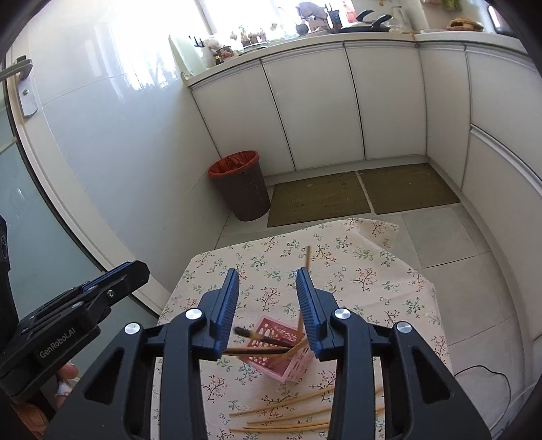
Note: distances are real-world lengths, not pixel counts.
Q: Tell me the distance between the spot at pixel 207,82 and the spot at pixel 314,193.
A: 32.4 in.
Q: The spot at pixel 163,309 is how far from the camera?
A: 19.1 in.
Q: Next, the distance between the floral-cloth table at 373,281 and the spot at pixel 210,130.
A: 42.1 in.
